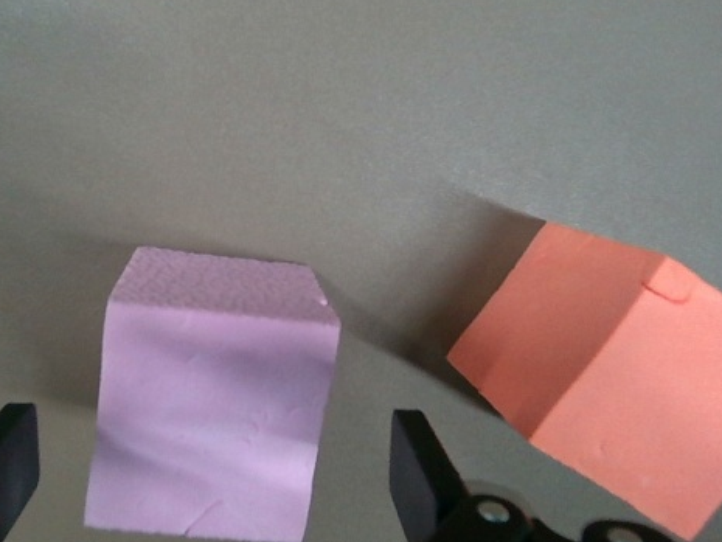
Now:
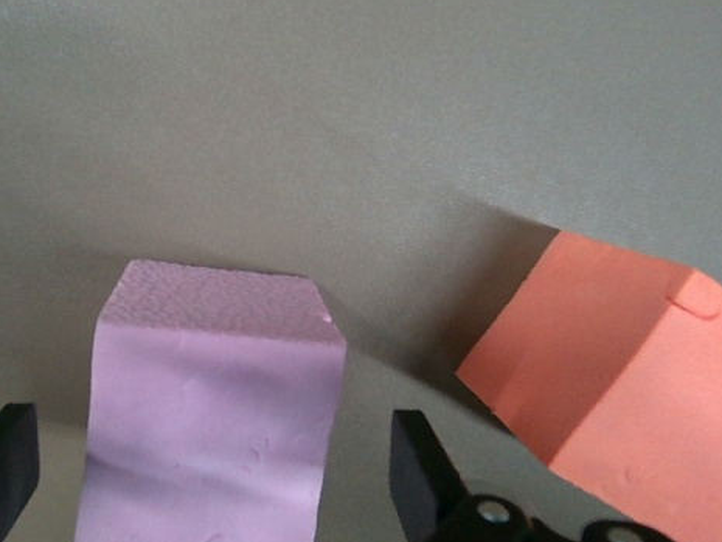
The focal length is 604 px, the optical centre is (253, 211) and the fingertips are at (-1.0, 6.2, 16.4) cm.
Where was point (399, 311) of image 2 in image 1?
[393, 297]
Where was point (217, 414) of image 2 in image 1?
[220, 389]
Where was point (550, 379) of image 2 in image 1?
[533, 360]
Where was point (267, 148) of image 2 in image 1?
[268, 141]
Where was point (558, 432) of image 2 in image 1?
[538, 409]
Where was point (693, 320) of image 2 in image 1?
[665, 304]
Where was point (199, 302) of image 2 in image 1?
[203, 285]
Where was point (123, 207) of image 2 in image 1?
[130, 197]
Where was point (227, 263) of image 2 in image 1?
[229, 250]
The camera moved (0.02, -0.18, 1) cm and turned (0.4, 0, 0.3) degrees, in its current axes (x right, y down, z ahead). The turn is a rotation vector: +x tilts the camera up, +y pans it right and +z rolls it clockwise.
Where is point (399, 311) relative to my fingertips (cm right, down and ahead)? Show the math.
In image 1: (393, 297)
Lens distortion: small
Without the rotation = (393, 297) rotated by (-0.4, 0, -0.3) degrees = (394, 301)
Disparity in y = 301 - 311 = -10 px
Pixels from centre = 301 - 211 = 90 px
Depth = (focal length * move down - pixels from centre * move ahead) / disparity = (604 * (-0.18) - 90 * 1) / (-10) = (-108.72 - 90) / (-10) = -198.72 / (-10) = 19.9 cm
Right of the camera = (x - centre x) * depth / focal length = (399 - 253) * 19.9 / 604 = 4.8 cm
Down from the camera = (y - centre y) * depth / focal length = (311 - 211) * 19.9 / 604 = 3.3 cm
From the fingertips = (right, down, depth) - fingertips = (4.8, 3.3, 19.9) - (-1.0, 6.2, 16.4) = (5.8, -2.9, 3.5) cm
Between the fingers? no
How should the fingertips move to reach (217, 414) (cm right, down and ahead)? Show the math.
In image 1: (220, 389)
Lens distortion: small
Without the rotation = (220, 389) rotated by (-0.4, 0, -0.3) degrees = (221, 394)
Disparity in y = 394 - 414 = -20 px
Pixels from centre = 394 - 211 = 183 px
Depth = (focal length * move down - pixels from centre * move ahead) / disparity = (604 * (-0.18) - 183 * 1) / (-20) = (-108.72 - 183) / (-20) = -291.72 / (-20) = 14.6 cm
Right of the camera = (x - centre x) * depth / focal length = (217 - 253) * 14.6 / 604 = -0.9 cm
Down from the camera = (y - centre y) * depth / focal length = (414 - 211) * 14.6 / 604 = 4.9 cm
From the fingertips = (right, down, depth) - fingertips = (-0.9, 4.9, 14.6) - (-1.0, 6.2, 16.4) = (0.1, -1.3, -1.8) cm
Between the fingers? maybe
